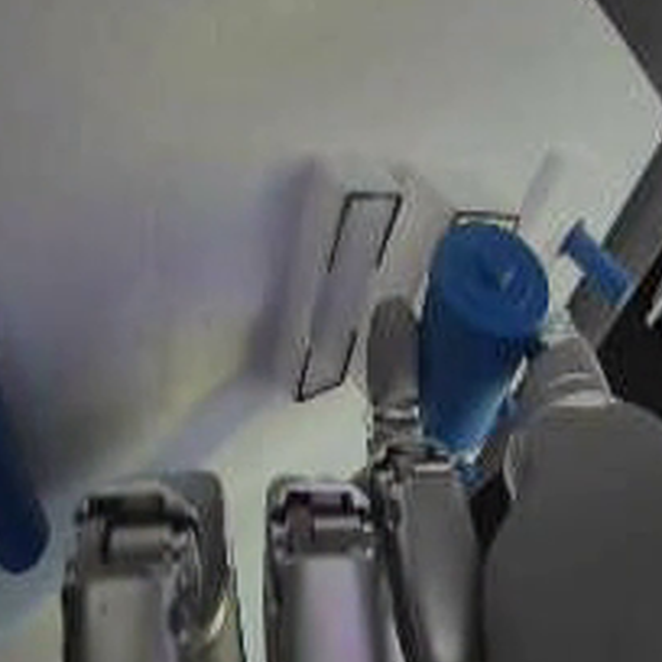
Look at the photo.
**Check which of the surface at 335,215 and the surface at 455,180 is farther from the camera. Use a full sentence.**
Checking the surface at 335,215 against the surface at 455,180, the farther from the camera turns out to be the surface at 455,180.

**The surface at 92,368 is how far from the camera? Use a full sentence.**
Looking through the camera, the surface at 92,368 is about 3.6 inches away.

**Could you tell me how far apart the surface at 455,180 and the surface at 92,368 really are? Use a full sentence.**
The distance of the surface at 455,180 from the surface at 92,368 is about 4.3 inches.

